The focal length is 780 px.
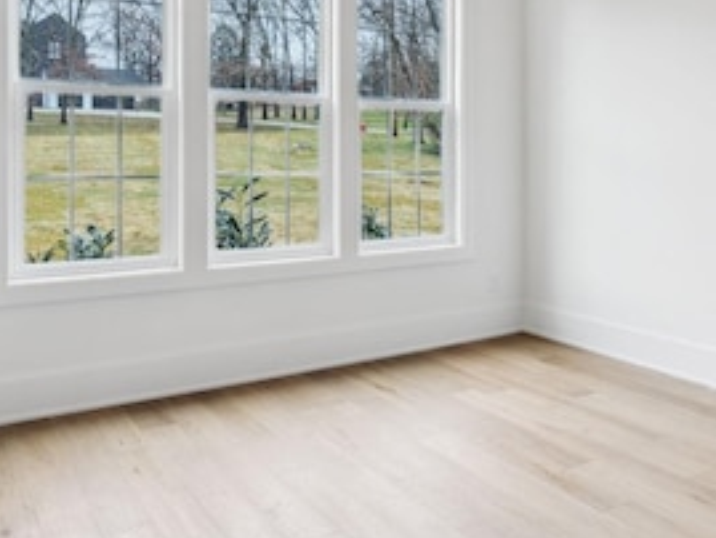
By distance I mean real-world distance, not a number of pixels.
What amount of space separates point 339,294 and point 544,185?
149 cm

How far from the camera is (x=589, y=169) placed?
443cm

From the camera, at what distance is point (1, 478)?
10.0ft

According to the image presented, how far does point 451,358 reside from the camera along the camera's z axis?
14.6 feet

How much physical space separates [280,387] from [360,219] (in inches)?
39.9

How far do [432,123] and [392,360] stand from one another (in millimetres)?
1435

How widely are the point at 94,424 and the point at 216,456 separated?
0.70 metres

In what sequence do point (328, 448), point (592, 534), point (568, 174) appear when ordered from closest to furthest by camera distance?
point (592, 534)
point (328, 448)
point (568, 174)

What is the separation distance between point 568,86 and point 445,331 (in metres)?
1.66

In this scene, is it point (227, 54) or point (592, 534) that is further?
point (227, 54)

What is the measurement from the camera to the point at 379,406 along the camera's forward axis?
145 inches

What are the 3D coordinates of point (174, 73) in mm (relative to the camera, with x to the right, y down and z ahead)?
(-866, -956, 3827)

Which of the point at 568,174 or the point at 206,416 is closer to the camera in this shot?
the point at 206,416

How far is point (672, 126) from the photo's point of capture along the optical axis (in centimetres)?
388

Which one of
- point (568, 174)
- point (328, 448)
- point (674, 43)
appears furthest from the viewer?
point (568, 174)

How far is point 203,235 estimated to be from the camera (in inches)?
155

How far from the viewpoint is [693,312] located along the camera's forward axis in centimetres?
387

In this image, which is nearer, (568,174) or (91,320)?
(91,320)

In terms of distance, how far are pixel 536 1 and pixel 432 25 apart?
2.34ft

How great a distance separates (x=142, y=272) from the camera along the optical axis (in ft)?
12.6

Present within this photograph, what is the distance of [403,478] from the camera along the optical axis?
9.57 ft

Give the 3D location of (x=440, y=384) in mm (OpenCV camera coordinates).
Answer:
(431, 563, 3975)

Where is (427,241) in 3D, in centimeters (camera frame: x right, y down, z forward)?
(44, -18, 474)
